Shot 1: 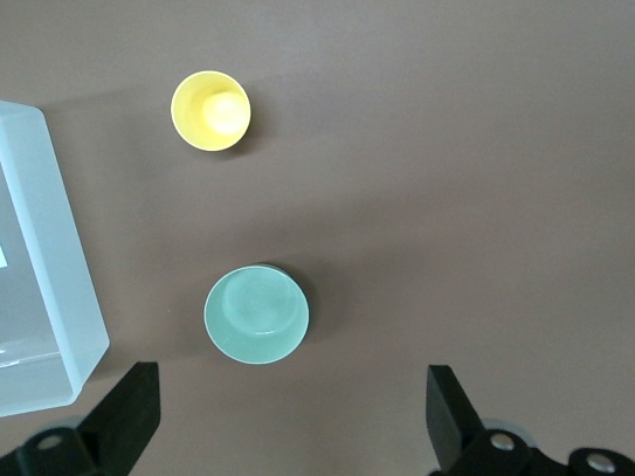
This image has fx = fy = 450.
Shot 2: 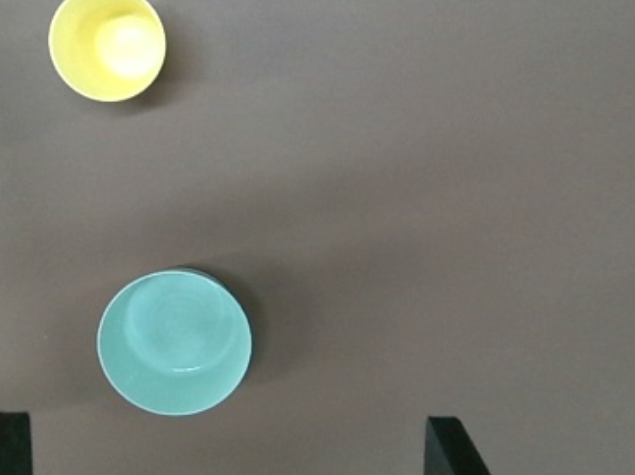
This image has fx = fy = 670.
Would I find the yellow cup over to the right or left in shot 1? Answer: left
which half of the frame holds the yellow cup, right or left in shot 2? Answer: left
